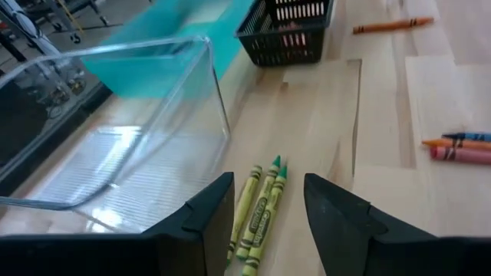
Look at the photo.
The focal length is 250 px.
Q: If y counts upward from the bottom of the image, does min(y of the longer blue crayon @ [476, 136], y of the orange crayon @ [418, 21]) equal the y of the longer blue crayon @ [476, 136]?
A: Yes.
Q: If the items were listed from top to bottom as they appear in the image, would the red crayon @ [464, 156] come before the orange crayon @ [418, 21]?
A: No.
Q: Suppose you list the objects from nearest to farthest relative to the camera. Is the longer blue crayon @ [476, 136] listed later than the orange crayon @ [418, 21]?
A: No.
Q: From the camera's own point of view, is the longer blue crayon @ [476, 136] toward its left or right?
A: Right.
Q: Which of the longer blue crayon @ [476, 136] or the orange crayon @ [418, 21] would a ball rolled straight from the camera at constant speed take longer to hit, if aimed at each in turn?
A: The orange crayon.
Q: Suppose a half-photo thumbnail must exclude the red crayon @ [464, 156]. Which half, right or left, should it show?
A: Left.
